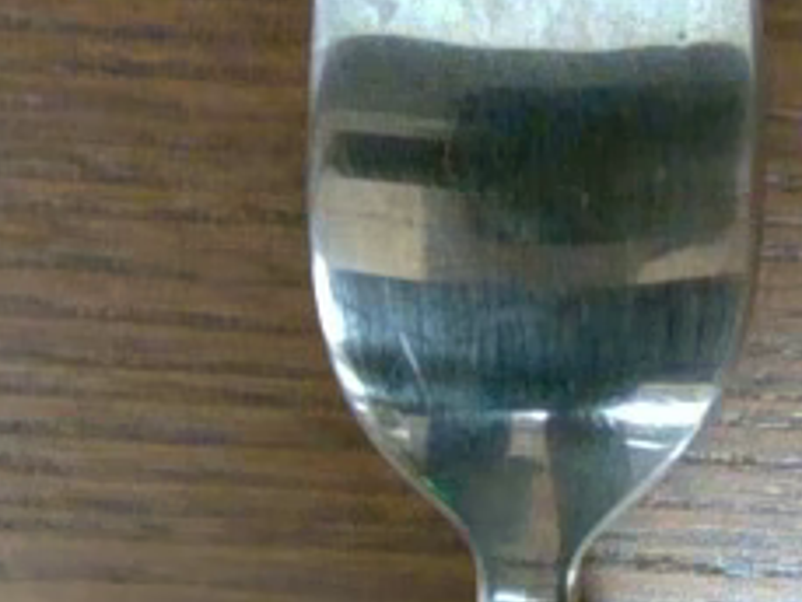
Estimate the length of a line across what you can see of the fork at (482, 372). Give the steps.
Real span ≈ 2.7 cm
Endpoints: (337, 372), (723, 372)
Span in pixels = 723 - 337 = 386 px
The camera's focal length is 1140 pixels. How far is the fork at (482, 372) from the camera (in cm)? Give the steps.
Distance from the camera = focal length · real span / span in pixels = 1140 · 2.7 / 386 = 8.0 cm
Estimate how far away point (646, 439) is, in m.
0.08
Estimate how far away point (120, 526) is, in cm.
9.1
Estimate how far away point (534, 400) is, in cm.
8.0
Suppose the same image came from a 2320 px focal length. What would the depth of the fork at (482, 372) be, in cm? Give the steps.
Distance from the camera = focal length · real span / span in pixels = 2320 · 2.7 / 386 = 16.2 cm
